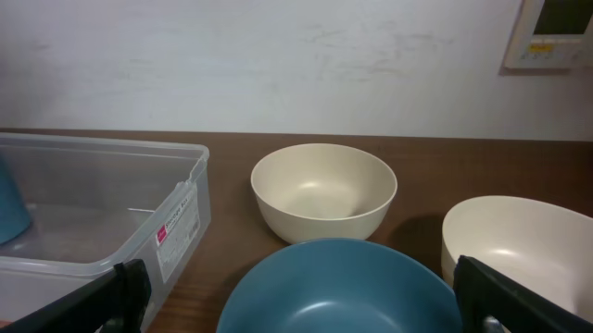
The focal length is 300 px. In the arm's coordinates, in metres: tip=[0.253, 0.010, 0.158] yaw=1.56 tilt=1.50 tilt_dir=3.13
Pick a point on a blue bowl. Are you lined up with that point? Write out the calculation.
Blue bowl: pixel (352, 272)
Going straight down, the gripper lands: below the picture
Offset right in the picture ≈ 0.050 m
Offset up in the picture ≈ 0.118 m
Picture right, in the arm's axes = (cos(yaw), sin(yaw)) = (cos(1.56), sin(1.56)) = (0.011, 1.000)
Picture up, in the arm's axes = (-sin(yaw), cos(yaw)) = (-1.000, 0.011)
Move = offset right × picture right + offset up × picture up = 0.050 × (0.011, 1.000) + 0.118 × (-1.000, 0.011) = (-0.117, 0.051) m
New position = tip + move = (0.253, 0.010) + (-0.117, 0.051) = (0.136, 0.061) m
Length of the move = √((-0.117)² + 0.051²) = 0.128 m
Lined up (within 0.02 m)? 0.128 ≥ 0.02, so no
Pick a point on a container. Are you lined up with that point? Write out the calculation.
Container: pixel (93, 185)
Going straight down, the gripper lands: below the picture
Offset right in the picture ≈ -0.262 m
Offset up in the picture ≈ 0.260 m
Picture right, in the arm's axes = (cos(yaw), sin(yaw)) = (cos(1.56), sin(1.56)) = (0.011, 1.000)
Picture up, in the arm's axes = (-sin(yaw), cos(yaw)) = (-1.000, 0.011)
Move = offset right × picture right + offset up × picture up = -0.262 × (0.011, 1.000) + 0.260 × (-1.000, 0.011) = (-0.263, -0.259) m
New position = tip + move = (0.253, 0.010) + (-0.263, -0.259) = (-0.010, -0.249) m
Length of the move = √((-0.263)² + (-0.259)²) = 0.369 m
Lined up (within 0.02 m)? 0.369 ≥ 0.02, so no
